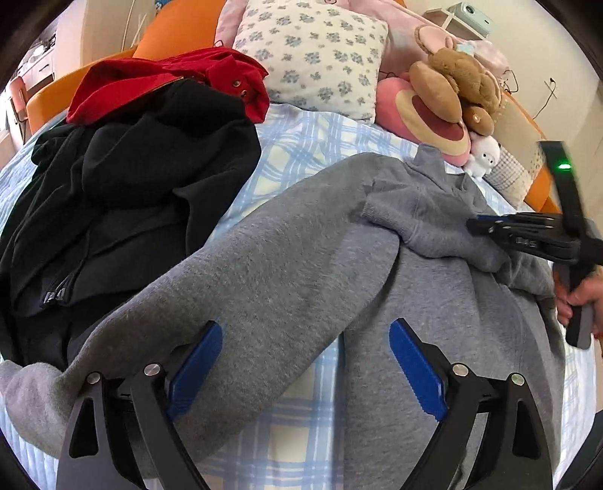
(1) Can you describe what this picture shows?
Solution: A grey garment is spread out on a bed with a blue and white checked cover, next to a black and red garment, with pillows and soft toys behind and gripper jaws in view.
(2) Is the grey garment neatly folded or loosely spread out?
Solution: Loosely spread out
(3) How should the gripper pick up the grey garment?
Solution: Pinch a raised fold of the fabric gently and lift it slowly so it doesn't snag or drag other things.
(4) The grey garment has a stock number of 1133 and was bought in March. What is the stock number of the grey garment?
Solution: 1133
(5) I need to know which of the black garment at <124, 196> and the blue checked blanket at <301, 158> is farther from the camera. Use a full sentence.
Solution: Given the black garment at <124, 196> and the blue checked blanket at <301, 158>, the farther one from the lens is the blue checked blanket.
